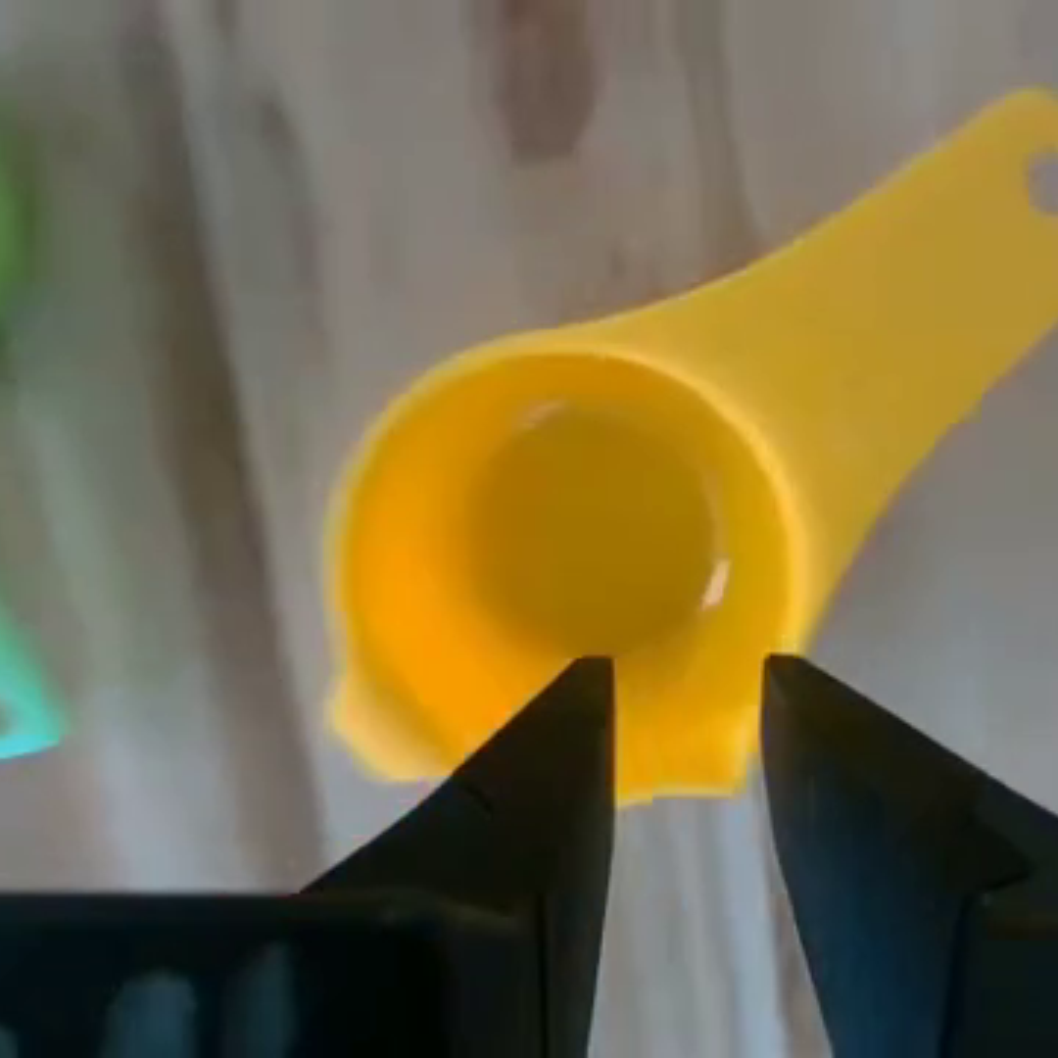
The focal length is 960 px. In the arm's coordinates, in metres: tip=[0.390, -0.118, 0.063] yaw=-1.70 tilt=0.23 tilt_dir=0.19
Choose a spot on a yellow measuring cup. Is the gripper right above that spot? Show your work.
Yellow measuring cup: at (577, 559)
Where the gripper would land: (695, 594)
Error right in the image ≈ -0.022 m
Error up in the image ≈ 0.006 m
Image right, in the arm's axes = (cos(yaw), sin(yaw)) = (cos(-1.70), sin(-1.70)) = (-0.129, -0.992)
Image up, in the arm's axes = (-sin(yaw), cos(yaw)) = (0.992, -0.129)
Move = error right · image right + error up · image up = -0.022 · (-0.129, -0.992) + 0.006 · (0.992, -0.129) = (0.009, 0.021) m
New position = tip + move = (0.390, -0.118) + (0.009, 0.021) = (0.399, -0.097) m
Length of the move = √(0.009² + 0.021²) = 0.023 m
Lined up (within 0.02 m)? 0.023 ≥ 0.02, so no
